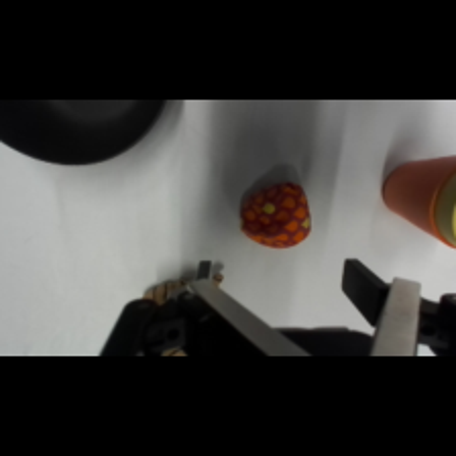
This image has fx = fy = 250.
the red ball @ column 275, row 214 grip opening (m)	0.066
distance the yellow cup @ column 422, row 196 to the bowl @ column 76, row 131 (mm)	325
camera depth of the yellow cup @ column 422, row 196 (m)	0.212
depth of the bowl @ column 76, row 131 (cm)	24.1
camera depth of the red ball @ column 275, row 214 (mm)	237
